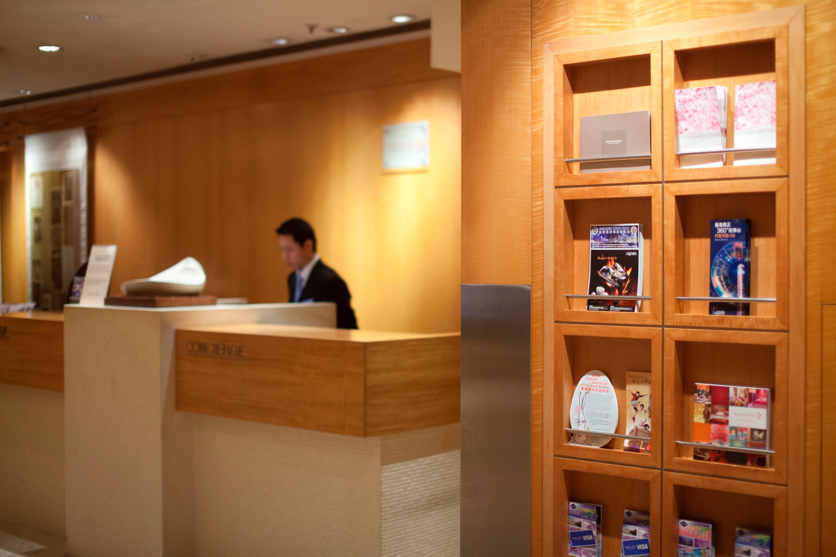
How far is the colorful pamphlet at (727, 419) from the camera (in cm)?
181.7
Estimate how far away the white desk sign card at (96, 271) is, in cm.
359.0
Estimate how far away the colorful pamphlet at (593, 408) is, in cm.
201.6
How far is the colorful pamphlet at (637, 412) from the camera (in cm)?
197.9
